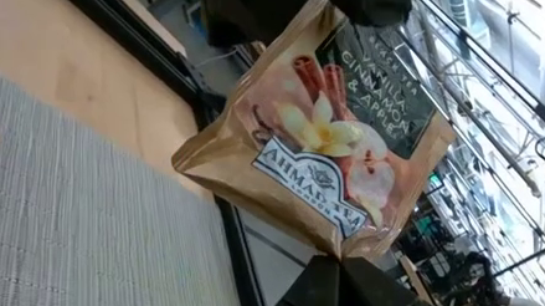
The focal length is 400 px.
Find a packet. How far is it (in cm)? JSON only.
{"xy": [318, 152], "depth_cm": 10.7}
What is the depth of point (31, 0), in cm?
36.9
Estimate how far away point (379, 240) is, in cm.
11.2
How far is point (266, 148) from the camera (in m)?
0.102
